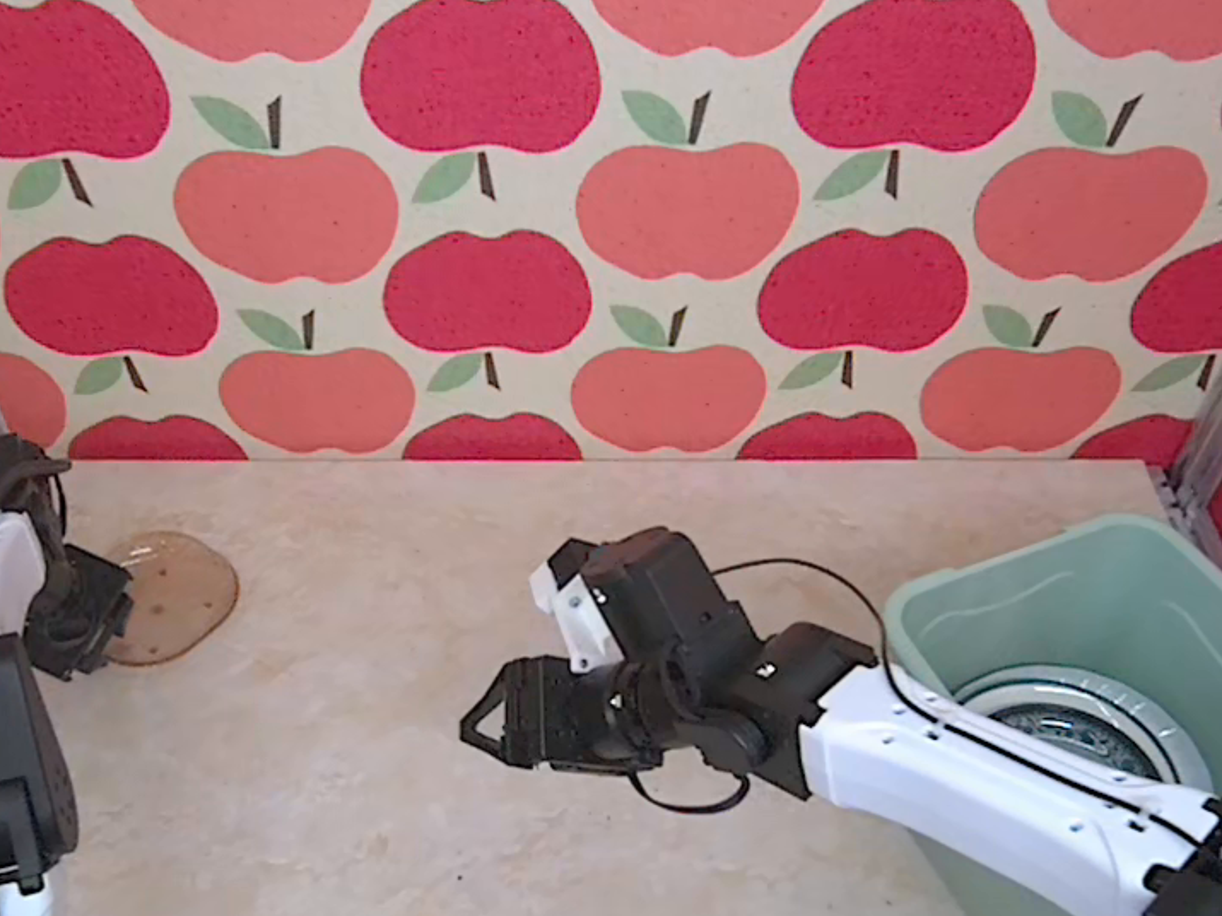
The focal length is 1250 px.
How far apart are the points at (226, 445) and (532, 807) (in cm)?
51.4
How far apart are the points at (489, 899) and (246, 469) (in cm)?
52.8
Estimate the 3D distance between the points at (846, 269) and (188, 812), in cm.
72.9
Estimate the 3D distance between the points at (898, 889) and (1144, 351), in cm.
57.5
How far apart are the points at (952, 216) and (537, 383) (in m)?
0.39
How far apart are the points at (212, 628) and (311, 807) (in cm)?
19.9
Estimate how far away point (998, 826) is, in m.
0.55
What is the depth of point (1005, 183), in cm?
104.3
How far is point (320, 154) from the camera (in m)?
1.02
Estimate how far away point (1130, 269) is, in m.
1.10
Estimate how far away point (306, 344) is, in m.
1.16
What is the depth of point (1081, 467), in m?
1.26
